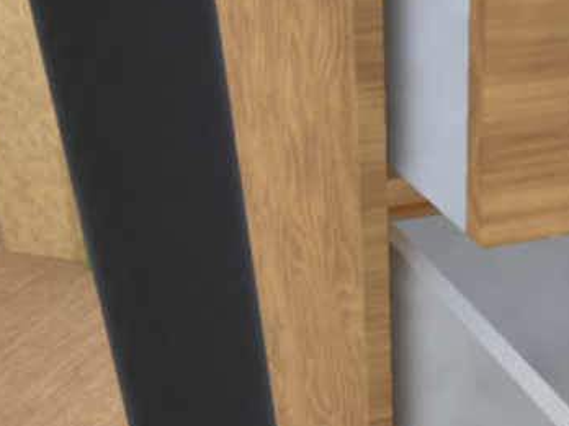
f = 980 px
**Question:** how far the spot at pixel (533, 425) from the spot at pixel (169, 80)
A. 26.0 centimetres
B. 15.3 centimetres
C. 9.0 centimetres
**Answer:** B. 15.3 centimetres

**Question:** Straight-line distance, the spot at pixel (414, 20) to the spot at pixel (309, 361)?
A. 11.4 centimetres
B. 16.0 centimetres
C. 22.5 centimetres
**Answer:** C. 22.5 centimetres

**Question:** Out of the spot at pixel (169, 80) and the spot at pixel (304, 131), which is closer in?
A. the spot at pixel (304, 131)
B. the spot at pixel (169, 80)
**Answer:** B. the spot at pixel (169, 80)

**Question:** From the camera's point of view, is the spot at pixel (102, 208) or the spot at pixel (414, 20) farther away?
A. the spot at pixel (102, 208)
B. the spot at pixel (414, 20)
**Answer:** B. the spot at pixel (414, 20)

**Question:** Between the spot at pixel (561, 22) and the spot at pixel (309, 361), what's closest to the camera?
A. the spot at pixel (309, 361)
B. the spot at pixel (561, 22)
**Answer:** B. the spot at pixel (561, 22)

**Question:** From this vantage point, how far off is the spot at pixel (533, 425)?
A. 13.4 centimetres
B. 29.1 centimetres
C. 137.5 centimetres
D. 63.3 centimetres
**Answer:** B. 29.1 centimetres

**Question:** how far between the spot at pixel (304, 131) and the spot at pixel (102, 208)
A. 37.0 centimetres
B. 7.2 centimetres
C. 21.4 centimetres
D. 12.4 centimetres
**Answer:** C. 21.4 centimetres

